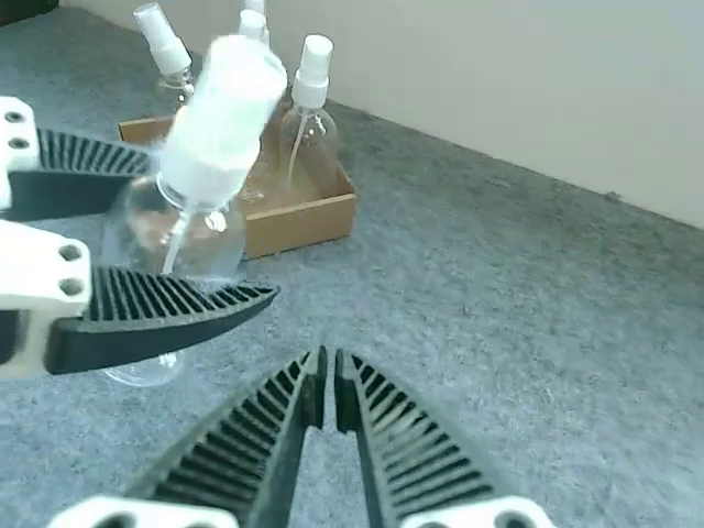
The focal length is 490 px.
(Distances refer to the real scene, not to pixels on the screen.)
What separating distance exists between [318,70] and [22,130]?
20.8 centimetres

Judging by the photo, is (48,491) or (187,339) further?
(48,491)

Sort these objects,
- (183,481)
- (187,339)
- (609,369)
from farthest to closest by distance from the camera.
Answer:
(609,369) > (187,339) > (183,481)

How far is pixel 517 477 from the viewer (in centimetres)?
27.5

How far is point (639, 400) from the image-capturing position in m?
0.317

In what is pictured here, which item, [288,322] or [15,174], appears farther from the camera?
[288,322]

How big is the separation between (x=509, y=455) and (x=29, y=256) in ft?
0.846

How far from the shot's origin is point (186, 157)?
0.420ft

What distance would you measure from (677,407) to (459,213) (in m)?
0.212

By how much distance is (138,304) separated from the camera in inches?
5.21

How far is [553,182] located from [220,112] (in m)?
0.421

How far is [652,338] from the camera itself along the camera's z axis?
354 millimetres

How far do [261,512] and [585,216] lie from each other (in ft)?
1.422

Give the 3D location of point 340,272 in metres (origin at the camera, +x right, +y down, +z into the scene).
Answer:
(-0.018, 0.006, 0.370)

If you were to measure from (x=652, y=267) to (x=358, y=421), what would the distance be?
38.5 cm

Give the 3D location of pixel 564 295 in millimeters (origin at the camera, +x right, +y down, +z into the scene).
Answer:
(151, 23, 375)

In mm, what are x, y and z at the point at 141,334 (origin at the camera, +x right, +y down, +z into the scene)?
(-58, 18, 130)

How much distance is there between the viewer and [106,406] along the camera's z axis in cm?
28.0

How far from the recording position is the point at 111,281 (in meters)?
0.132

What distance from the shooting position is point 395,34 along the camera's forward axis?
48.3cm

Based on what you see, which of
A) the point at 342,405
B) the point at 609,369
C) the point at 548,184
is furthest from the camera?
the point at 548,184

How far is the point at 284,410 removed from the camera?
3.95 inches

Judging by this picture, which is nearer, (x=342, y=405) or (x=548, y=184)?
(x=342, y=405)
